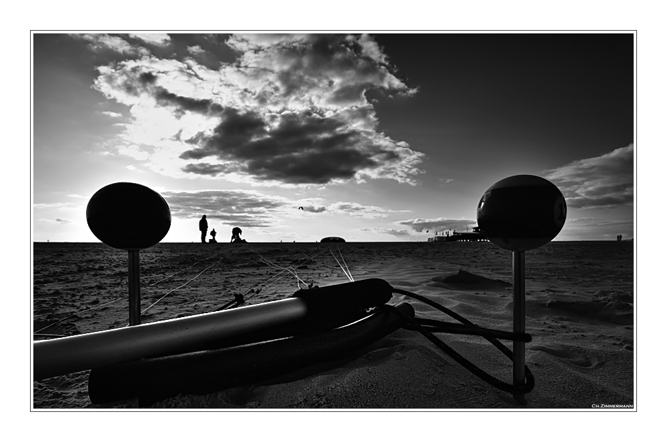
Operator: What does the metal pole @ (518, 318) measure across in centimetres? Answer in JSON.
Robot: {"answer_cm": 0.8}
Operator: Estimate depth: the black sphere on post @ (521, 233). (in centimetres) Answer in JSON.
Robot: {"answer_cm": 27.2}
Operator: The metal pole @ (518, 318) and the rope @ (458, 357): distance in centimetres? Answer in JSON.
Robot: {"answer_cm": 5.5}
